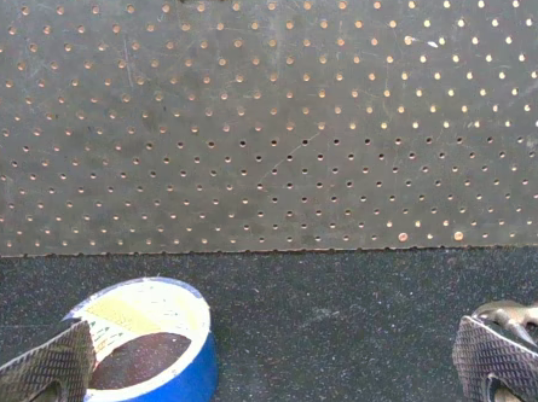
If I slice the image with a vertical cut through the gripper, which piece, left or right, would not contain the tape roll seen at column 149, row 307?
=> Right.
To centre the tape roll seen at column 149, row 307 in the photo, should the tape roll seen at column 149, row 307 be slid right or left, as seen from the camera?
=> Right.
